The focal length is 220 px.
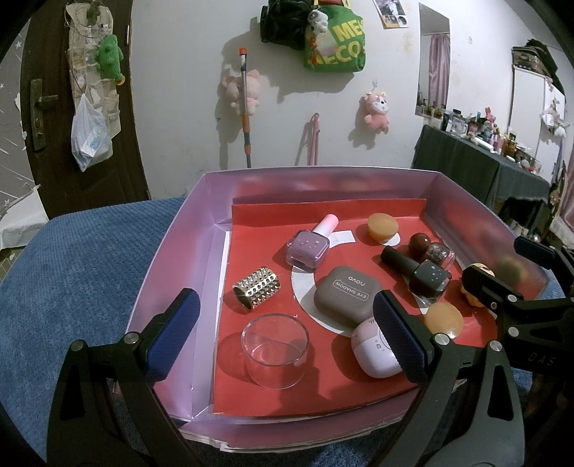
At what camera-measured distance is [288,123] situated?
44.88 inches

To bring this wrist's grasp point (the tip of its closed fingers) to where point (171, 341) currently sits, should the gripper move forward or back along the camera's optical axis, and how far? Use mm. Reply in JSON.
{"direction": "back", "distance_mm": 56}

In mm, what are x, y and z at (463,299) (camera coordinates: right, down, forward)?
(180, 70, 161)

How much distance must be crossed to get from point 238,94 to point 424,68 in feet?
3.94

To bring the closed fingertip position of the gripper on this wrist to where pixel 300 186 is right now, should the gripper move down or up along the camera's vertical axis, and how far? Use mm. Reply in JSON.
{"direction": "up", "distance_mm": 83}

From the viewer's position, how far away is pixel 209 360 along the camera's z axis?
0.13 meters

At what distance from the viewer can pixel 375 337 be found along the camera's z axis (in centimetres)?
12.0

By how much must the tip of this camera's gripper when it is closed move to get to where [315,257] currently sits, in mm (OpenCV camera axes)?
(28, -9, 66)

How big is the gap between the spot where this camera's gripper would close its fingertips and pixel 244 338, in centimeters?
3.9

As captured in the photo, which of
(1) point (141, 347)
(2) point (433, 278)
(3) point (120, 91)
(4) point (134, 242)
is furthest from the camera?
(3) point (120, 91)

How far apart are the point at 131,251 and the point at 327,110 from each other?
3.977ft

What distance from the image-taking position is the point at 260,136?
3.823ft

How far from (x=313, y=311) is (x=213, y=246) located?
0.419 ft

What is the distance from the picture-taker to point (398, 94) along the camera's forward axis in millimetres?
1062

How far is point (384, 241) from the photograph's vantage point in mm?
233

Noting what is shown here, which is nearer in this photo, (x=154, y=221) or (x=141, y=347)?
(x=141, y=347)

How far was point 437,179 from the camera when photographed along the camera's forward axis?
0.838 ft

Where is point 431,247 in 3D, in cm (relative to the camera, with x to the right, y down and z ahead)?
(15.1, 1.9, 19.3)

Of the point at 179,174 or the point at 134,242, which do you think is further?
the point at 179,174

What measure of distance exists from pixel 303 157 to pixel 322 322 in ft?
4.01

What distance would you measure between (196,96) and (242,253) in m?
1.15

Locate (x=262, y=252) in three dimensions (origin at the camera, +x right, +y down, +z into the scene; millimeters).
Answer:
(-23, 23, 225)

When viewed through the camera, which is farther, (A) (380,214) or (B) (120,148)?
(B) (120,148)

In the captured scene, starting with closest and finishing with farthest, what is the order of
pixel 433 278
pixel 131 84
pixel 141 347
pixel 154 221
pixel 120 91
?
pixel 141 347
pixel 433 278
pixel 154 221
pixel 120 91
pixel 131 84

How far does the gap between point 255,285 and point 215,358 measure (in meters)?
0.06

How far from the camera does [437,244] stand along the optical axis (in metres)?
0.19

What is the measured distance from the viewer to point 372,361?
0.11 metres
